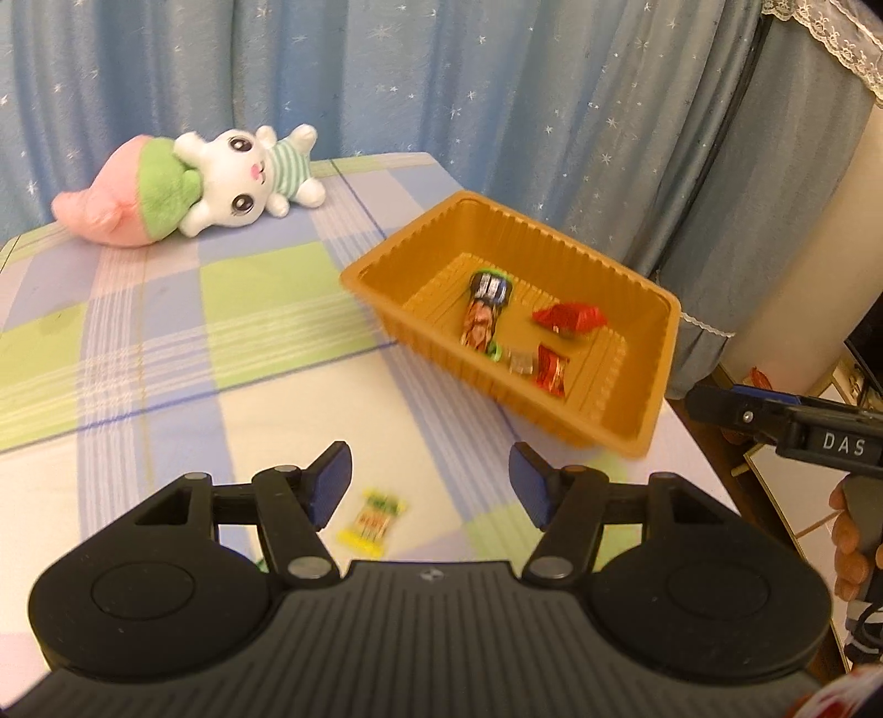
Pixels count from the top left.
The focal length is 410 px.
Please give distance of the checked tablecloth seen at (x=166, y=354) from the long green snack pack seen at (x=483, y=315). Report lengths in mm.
about 297 millimetres
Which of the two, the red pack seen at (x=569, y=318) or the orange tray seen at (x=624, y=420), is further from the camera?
the red pack
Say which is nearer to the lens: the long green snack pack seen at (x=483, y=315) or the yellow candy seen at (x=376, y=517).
the yellow candy
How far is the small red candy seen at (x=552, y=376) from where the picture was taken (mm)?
about 347 millimetres
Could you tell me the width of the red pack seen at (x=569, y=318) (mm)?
about 32 millimetres
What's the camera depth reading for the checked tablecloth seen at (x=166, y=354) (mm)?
about 326 millimetres
